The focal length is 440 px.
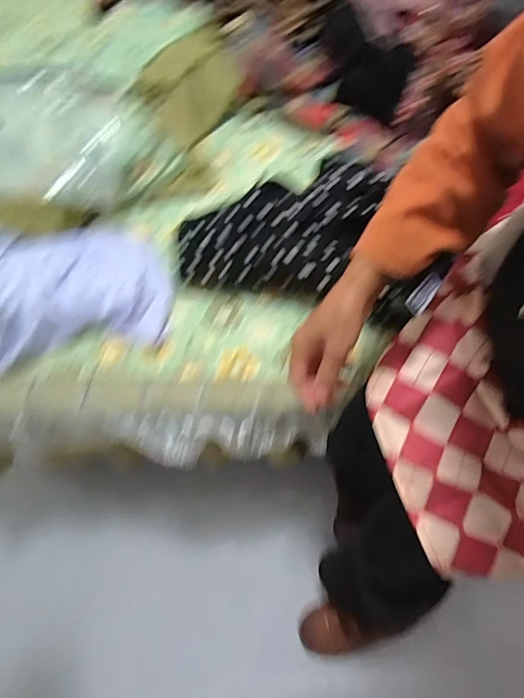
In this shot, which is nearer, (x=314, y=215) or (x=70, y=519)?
(x=314, y=215)

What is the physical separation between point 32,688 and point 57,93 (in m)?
0.99

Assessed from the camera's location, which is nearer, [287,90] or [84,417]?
[84,417]

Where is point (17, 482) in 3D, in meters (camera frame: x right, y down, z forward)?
(-0.492, 0.281, 0.973)

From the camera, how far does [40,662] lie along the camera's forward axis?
0.84 m

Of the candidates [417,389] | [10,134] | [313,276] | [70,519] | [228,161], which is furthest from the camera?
[70,519]

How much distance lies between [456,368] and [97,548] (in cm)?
85.8

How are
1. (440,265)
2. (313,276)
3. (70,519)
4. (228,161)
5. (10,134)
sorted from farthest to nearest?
(70,519), (228,161), (10,134), (313,276), (440,265)

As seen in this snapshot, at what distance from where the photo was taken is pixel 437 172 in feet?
1.22

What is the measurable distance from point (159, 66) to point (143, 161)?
0.597 ft

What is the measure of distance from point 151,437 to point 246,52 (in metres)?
0.65

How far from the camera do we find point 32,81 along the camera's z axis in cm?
71.4

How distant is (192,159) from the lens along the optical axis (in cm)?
75.0

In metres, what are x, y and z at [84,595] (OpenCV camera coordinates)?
(-0.351, 0.505, 0.923)

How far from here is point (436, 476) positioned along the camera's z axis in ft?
1.39

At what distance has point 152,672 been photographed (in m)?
0.85

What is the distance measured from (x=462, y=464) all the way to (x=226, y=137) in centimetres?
66.5

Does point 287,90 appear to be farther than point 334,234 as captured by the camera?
Yes

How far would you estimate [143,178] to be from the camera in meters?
0.72

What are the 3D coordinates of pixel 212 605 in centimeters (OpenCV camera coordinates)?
(-9.9, 55.4, 93.0)

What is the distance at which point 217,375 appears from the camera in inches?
23.64

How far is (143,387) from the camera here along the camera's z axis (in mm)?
605

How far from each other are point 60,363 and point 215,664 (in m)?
0.68
